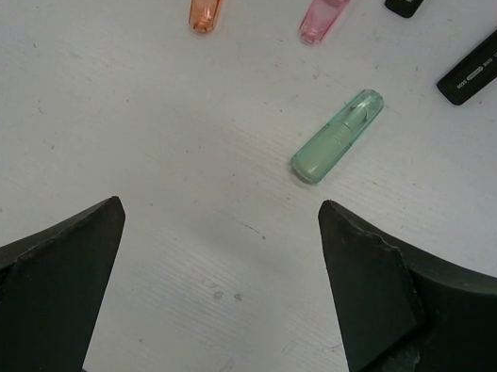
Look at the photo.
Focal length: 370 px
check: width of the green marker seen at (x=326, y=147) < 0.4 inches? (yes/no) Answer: no
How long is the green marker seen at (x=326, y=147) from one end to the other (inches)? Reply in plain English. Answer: The span of the green marker seen at (x=326, y=147) along its longest direction is 3.4 inches.
